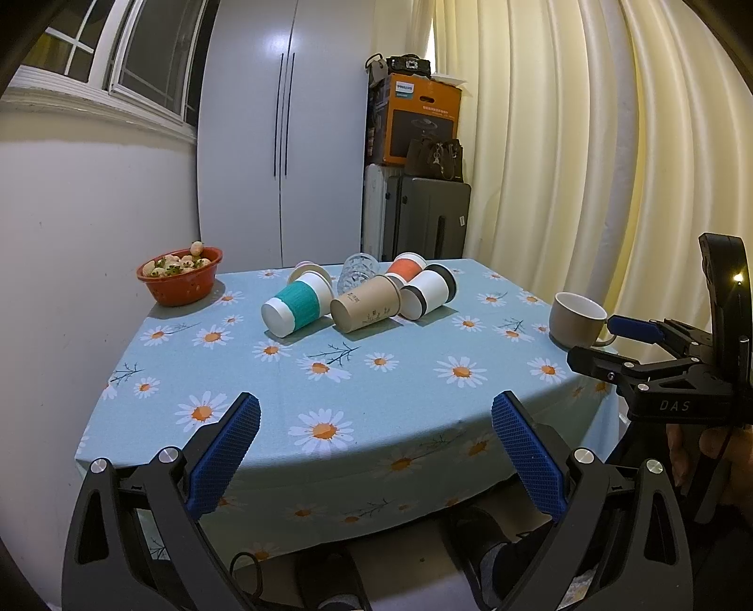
**If the column index for the brown cup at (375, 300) were accidentally copied from the beige mug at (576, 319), would it be too small or too large, with columns numbered left to right?**
too large

**Hooking the beige mug and towing it leftward across the picture would take it which way, toward the centre or away from the centre?**
toward the centre

